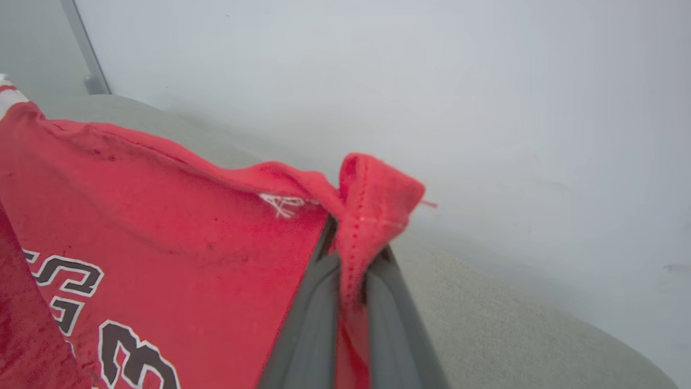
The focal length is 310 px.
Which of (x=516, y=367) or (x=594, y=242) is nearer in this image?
(x=516, y=367)

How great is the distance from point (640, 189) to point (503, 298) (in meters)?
0.250

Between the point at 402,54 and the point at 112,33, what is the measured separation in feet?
2.779

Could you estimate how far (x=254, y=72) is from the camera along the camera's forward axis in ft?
2.063

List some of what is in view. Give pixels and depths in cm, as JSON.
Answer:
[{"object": "metal strip", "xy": [80, 32], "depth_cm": 91.1}]

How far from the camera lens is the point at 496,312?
348 mm

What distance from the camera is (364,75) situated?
51.3cm

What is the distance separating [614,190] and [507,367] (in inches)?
11.95

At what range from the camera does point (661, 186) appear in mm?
382

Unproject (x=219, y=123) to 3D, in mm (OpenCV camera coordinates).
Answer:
(-321, -182, 779)

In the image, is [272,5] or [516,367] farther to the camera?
[272,5]

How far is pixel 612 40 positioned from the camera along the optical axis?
33.3 centimetres

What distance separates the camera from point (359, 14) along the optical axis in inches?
18.18

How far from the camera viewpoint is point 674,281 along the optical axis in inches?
17.09

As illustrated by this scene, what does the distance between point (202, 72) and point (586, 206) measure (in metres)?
0.808

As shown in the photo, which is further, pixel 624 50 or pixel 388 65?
pixel 388 65

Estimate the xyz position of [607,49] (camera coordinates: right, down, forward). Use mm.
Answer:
(305, -169, 340)

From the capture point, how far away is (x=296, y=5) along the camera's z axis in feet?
1.657
